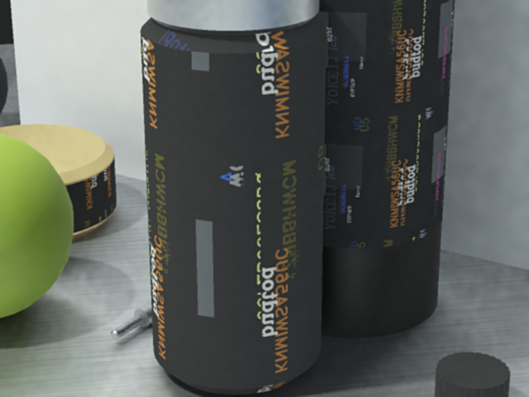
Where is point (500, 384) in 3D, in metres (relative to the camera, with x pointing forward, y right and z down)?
(0.444, 0.084, 0.066)

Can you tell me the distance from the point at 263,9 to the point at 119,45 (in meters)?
0.250

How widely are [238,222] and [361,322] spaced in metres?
0.095

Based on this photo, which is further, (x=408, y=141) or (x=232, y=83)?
(x=408, y=141)

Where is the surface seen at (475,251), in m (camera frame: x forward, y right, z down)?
(0.575, 0.098, 0.024)

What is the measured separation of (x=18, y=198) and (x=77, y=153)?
4.78 inches

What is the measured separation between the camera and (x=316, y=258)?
1.503 feet

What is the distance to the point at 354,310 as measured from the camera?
1.642 feet

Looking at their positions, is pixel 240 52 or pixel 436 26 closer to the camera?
pixel 240 52

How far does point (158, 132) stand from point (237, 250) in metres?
0.049

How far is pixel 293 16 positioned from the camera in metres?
0.415

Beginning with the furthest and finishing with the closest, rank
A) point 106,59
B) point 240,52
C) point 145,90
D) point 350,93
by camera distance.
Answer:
point 106,59 > point 350,93 > point 145,90 > point 240,52

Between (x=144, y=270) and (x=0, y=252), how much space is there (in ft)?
0.318

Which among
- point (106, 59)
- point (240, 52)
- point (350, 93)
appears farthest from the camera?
point (106, 59)

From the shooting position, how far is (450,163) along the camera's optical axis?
567 mm

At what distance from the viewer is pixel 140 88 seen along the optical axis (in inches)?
25.50

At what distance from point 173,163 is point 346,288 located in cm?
10.4

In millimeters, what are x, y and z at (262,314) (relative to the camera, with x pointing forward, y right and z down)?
(447, -1, 42)

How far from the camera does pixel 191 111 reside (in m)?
0.419

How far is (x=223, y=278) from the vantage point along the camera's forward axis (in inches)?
17.33

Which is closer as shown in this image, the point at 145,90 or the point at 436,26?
the point at 145,90

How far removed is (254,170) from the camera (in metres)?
0.425

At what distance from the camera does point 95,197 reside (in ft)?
1.952
